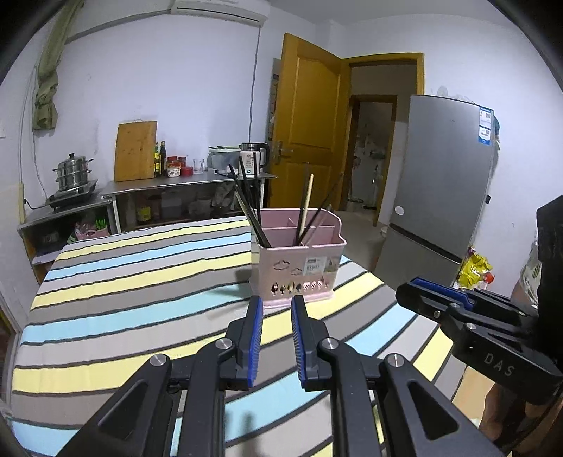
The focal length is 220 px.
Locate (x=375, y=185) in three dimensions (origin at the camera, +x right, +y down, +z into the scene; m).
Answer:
(1.874, -1.172, 3.764)

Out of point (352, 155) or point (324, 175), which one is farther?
point (352, 155)

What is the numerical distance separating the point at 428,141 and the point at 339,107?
1.183m

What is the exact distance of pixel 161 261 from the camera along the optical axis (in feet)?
1.427

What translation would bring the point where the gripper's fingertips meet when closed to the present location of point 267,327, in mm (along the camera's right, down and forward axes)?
(-16, 89, 182)

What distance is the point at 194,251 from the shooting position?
0.491 meters

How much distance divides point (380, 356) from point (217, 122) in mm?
1819

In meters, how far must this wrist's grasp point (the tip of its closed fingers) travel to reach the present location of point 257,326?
0.037

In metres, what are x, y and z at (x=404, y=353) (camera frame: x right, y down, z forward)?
(0.196, 0.168, 0.266)

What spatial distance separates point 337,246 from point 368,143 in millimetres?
3940

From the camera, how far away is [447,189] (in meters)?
0.788

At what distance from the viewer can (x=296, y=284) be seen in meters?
0.353

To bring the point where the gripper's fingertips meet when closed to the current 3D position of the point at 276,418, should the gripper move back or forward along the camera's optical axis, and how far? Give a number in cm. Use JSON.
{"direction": "forward", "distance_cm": 5.2}

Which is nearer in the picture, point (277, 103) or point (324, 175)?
point (277, 103)

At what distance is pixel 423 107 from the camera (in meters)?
0.754

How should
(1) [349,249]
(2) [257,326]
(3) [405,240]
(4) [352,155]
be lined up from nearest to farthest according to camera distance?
(2) [257,326] < (3) [405,240] < (1) [349,249] < (4) [352,155]

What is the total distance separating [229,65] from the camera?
1.301m

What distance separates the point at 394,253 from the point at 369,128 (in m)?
3.120

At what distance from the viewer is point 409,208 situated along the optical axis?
0.999m

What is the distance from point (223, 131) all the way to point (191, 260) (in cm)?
150.8

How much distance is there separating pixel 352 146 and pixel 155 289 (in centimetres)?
358.9

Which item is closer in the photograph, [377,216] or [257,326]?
[257,326]

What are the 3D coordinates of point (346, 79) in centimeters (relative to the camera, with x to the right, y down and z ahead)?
(65.1, -161.1, 156.0)

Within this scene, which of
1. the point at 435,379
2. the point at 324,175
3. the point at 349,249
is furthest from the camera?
the point at 349,249

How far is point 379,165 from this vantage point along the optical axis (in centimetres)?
368.9

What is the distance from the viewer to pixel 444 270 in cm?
86.7

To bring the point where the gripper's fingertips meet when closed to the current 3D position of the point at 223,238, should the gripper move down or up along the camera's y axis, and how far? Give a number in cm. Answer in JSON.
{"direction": "up", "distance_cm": 5.4}
